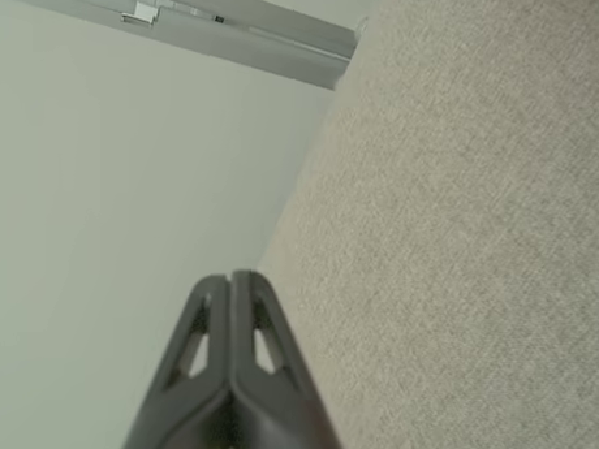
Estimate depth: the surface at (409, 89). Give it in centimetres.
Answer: The surface at (409, 89) sits about 30.7 cm away.
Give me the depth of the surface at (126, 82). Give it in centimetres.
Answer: The camera is 66.3 cm from the surface at (126, 82).
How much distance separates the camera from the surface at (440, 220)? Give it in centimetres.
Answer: The camera is 25.6 cm from the surface at (440, 220).
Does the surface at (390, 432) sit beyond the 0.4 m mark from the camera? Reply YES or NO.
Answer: NO.
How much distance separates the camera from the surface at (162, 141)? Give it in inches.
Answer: Looks like 27.7 in.
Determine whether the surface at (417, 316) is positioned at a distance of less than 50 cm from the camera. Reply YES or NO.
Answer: YES.
